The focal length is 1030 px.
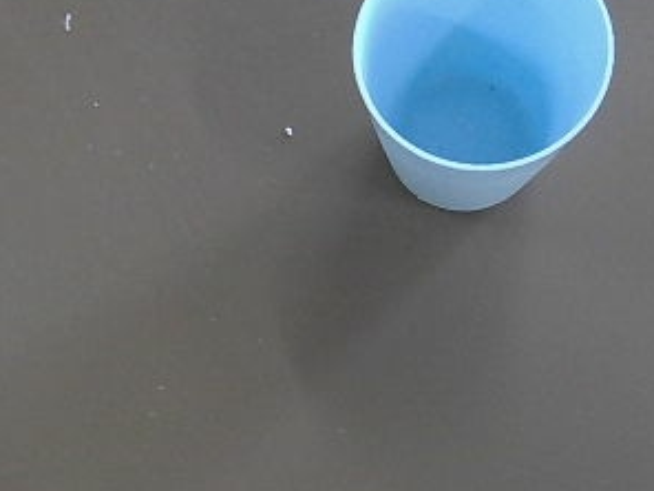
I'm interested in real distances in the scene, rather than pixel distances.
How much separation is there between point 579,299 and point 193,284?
0.14m

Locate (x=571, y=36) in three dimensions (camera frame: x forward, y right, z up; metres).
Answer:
(0.336, 0.078, 0.066)

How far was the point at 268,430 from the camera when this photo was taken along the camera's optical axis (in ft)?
1.22

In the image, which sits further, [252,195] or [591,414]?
[252,195]

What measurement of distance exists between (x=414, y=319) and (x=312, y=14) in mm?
127

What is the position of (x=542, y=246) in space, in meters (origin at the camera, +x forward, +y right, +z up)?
(0.381, 0.079, -0.001)

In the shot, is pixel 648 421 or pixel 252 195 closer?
pixel 648 421

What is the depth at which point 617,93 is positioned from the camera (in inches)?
15.49

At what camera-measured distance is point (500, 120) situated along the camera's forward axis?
39.2cm

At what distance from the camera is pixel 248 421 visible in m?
0.37

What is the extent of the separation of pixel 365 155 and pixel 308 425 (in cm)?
10.4

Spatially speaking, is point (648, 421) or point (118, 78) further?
point (118, 78)

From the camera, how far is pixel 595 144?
1.278 ft

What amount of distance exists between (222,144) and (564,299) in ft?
0.46

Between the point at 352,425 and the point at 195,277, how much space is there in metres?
0.08

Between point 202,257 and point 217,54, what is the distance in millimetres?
81

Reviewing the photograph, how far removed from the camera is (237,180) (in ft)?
1.29

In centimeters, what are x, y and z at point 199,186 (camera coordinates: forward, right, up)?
(39.5, -4.9, 2.2)

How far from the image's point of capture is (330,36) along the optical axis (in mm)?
406

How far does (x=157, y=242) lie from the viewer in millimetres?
390

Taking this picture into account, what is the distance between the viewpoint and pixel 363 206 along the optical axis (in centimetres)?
38.9
